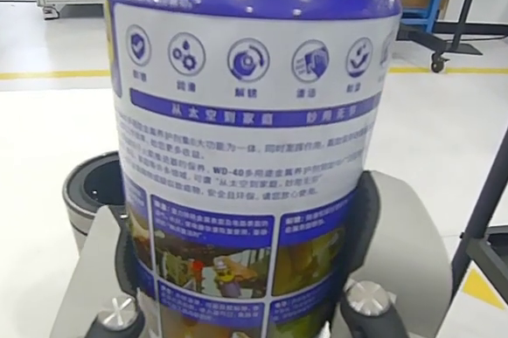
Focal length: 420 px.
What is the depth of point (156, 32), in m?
0.073
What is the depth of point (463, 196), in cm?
134.1
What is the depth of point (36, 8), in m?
3.205
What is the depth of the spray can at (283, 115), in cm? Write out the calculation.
Real size ≈ 5.5 cm
Edge pixels: (115, 115), (376, 115)
Apparent size = 376 − 115 = 261 px
Distance from the camera = focal length × real size / apparent size = 420 × 5.5 / 261 = 8.9 cm
